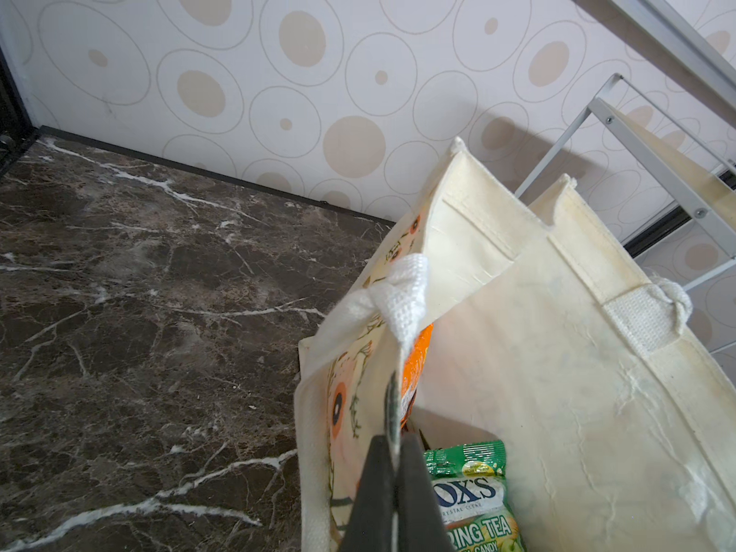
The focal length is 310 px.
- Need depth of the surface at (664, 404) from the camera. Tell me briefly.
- Somewhere near 0.18 metres.
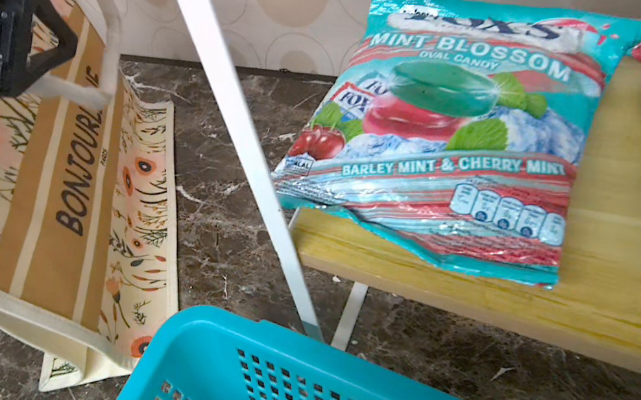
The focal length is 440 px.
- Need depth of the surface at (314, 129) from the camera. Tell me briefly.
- Somewhere near 0.23 metres.
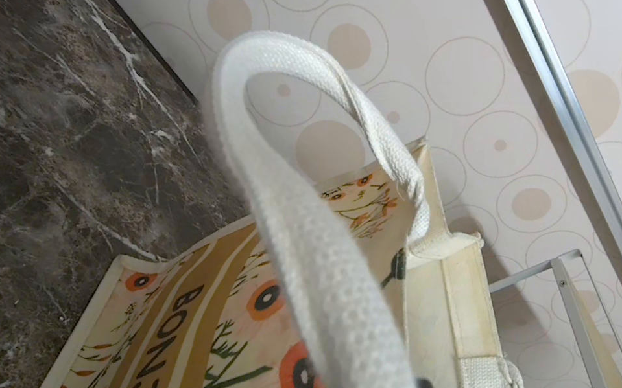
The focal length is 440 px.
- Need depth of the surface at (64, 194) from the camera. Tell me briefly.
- Somewhere near 0.43 metres.
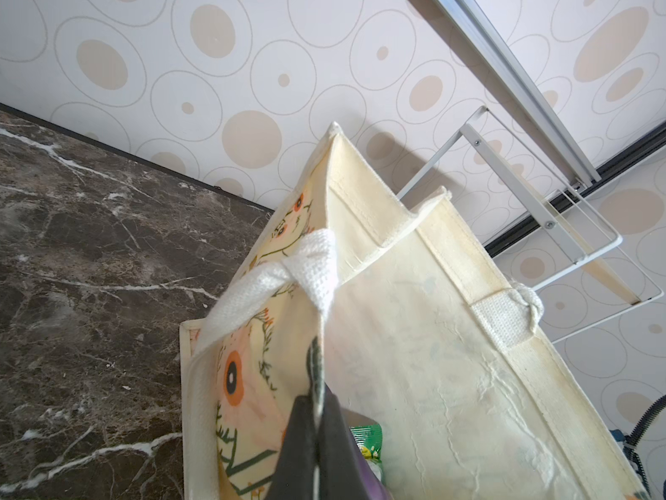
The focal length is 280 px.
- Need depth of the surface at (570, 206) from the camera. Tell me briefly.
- Somewhere near 0.78 metres.
